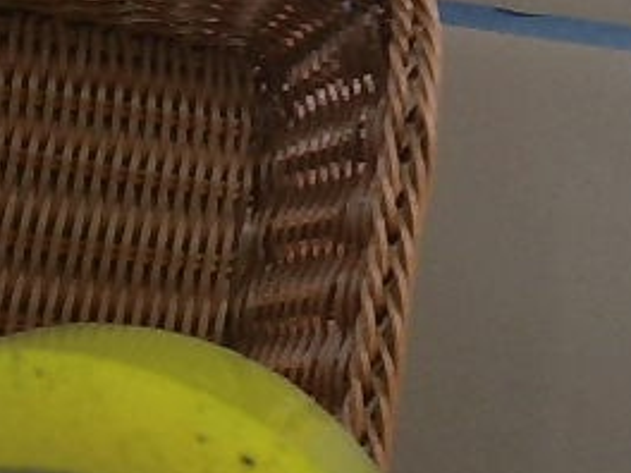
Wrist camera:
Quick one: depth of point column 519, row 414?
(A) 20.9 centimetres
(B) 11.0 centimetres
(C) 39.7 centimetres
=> (C)
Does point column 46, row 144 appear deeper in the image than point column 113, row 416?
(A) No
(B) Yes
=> (B)
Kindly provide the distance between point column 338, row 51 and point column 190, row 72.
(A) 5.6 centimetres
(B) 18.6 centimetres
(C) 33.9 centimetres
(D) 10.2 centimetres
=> (A)
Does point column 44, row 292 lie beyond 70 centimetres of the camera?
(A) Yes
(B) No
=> (B)
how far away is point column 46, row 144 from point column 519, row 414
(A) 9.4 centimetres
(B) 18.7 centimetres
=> (B)
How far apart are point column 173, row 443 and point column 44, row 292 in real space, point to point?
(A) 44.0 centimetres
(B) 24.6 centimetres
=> (B)
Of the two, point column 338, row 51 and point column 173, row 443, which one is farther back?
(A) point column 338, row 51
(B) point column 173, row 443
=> (A)
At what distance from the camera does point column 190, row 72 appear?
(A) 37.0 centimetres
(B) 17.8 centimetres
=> (A)
